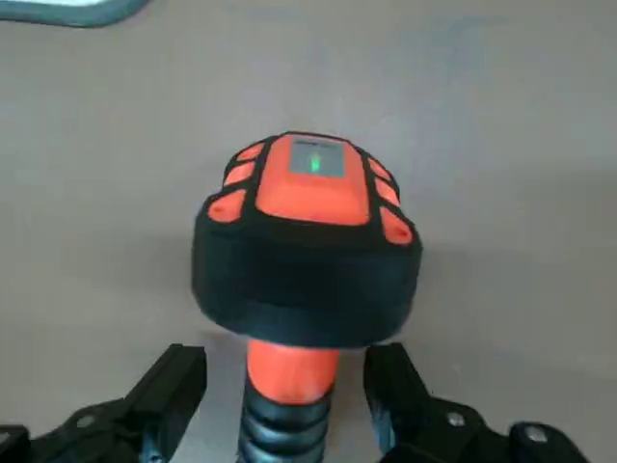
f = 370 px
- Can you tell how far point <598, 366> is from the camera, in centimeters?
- roughly 18.7 cm
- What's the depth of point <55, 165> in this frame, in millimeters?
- roughly 187 mm
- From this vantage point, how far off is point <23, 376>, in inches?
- roughly 7.8 in
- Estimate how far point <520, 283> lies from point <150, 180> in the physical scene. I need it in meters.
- roughly 0.192 m
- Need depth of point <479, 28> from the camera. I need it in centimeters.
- roughly 17.5 cm
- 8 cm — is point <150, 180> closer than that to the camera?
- no
